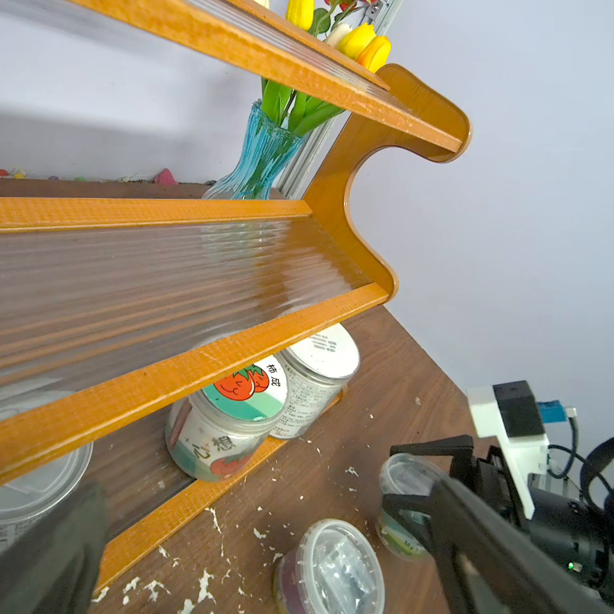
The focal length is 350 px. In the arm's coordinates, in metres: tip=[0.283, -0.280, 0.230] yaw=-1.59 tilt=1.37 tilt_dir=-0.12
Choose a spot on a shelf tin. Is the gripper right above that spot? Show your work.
Shelf tin: at (18, 495)
Where the gripper would land: (188, 568)
Error right in the image ~ -0.076 m
Error up in the image ~ 0.040 m
Image right, in the arm's axes = (cos(yaw), sin(yaw)) = (cos(-1.59), sin(-1.59)) = (-0.019, -1.000)
Image up, in the arm's axes = (-sin(yaw), cos(yaw)) = (1.000, -0.019)
Move = error right * image right + error up * image up = -0.076 * (-0.019, -1.000) + 0.040 * (1.000, -0.019) = (0.041, 0.075) m
Goal = tip + move = (0.283, -0.280) + (0.041, 0.075) = (0.324, -0.205) m
Distance to move = sqrt(0.041**2 + 0.075**2) = 0.085 m
Lined up (within 0.02 m)? 0.085 >= 0.02, so no
